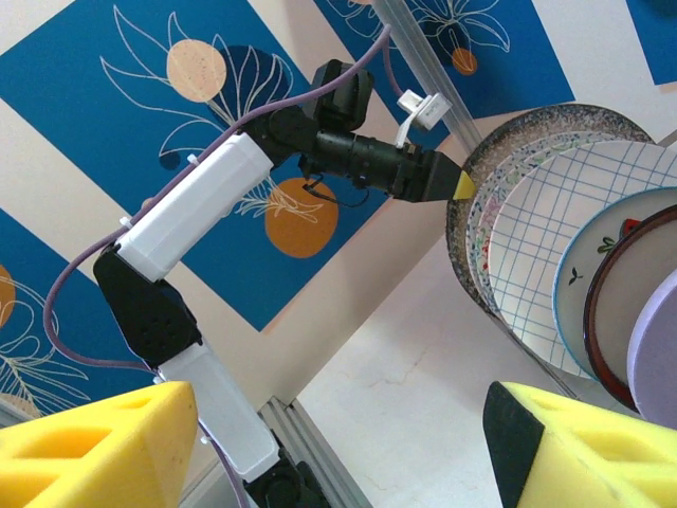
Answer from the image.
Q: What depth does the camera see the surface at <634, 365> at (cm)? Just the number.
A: 30.9
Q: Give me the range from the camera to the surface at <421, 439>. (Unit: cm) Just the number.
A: 57.8
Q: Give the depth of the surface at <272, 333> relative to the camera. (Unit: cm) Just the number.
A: 85.8
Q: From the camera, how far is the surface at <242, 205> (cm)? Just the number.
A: 79.0
